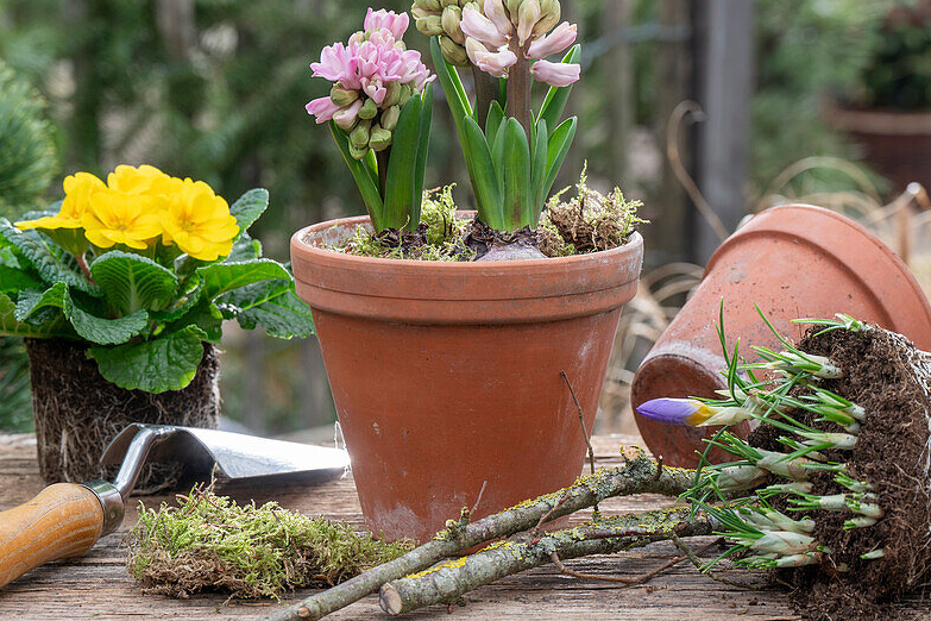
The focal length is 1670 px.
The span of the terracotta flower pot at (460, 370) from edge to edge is 128 millimeters.
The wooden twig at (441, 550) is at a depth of 733 millimeters.
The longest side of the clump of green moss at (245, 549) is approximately 127 millimeters.
